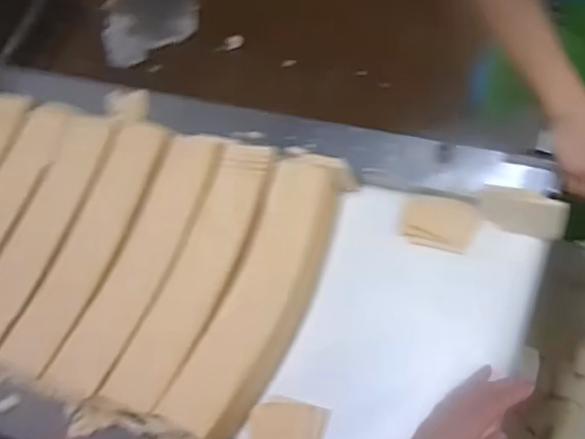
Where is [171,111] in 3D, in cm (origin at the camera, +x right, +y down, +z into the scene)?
(-17.3, -15.6, 95.4)

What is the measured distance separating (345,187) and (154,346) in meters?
0.309

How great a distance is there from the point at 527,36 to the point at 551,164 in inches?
6.40

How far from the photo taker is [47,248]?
0.860 meters

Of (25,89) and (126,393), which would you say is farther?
(25,89)

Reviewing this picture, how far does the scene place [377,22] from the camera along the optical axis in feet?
7.686

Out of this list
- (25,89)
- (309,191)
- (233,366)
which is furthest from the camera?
(25,89)

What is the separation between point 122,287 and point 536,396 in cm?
81.8

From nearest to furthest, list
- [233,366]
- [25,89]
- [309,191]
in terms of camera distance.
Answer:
[233,366], [309,191], [25,89]

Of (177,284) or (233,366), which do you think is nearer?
(233,366)

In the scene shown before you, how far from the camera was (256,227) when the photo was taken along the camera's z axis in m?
0.752

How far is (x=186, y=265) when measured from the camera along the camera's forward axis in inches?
30.09

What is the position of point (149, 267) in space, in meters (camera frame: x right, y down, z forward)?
(-0.177, 0.067, 0.788)

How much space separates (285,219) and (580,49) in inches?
16.87

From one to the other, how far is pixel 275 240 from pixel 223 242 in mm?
69

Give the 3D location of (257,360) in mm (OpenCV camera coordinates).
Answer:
(-38, 168, 681)

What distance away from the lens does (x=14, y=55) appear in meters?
2.216

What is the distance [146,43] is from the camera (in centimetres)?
252.1

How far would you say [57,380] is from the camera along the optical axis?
0.761m

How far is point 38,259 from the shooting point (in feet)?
2.801

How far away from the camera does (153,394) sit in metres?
0.696

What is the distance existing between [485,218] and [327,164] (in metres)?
0.218

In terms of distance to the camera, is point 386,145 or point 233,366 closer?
point 233,366
